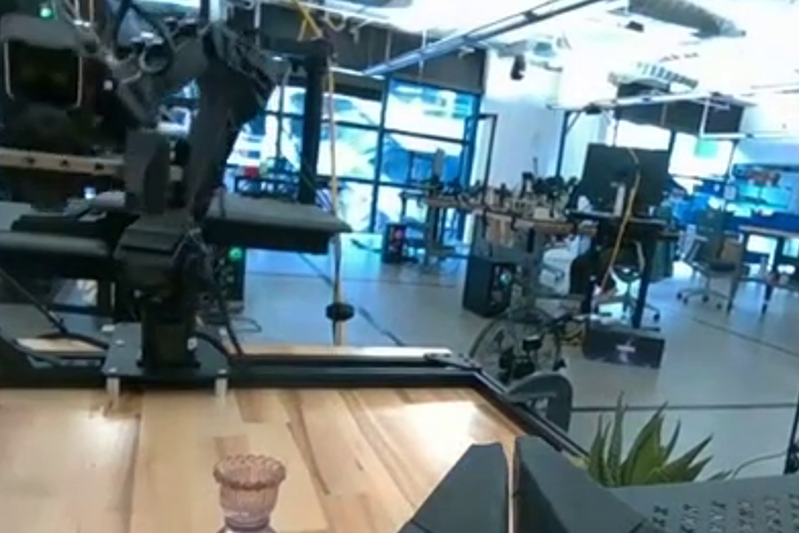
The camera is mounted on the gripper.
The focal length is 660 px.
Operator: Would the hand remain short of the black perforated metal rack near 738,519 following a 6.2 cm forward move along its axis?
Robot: Yep.
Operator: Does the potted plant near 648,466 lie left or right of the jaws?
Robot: Right.
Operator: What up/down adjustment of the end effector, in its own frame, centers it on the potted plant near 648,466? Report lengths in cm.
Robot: 15.8 cm down.
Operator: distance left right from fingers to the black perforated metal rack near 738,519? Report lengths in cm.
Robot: 11.3 cm to the right.
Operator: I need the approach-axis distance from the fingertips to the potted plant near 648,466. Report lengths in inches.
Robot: 10.5 in.
